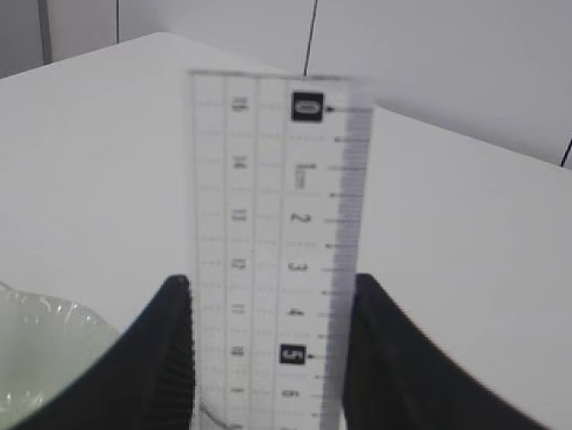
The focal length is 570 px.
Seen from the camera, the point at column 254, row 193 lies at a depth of 0.10 metres.
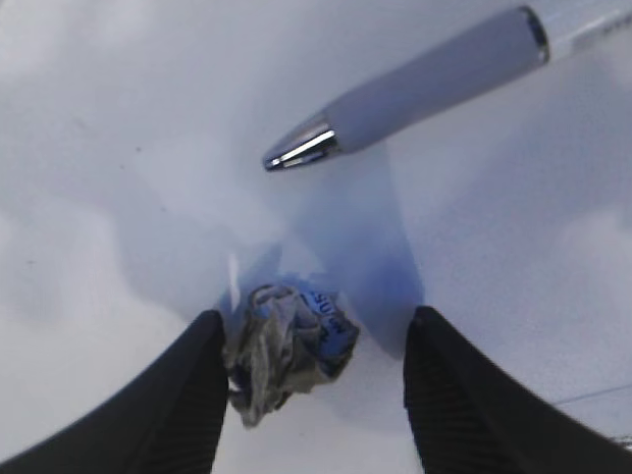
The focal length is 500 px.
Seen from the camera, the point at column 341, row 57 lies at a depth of 0.10 metres.
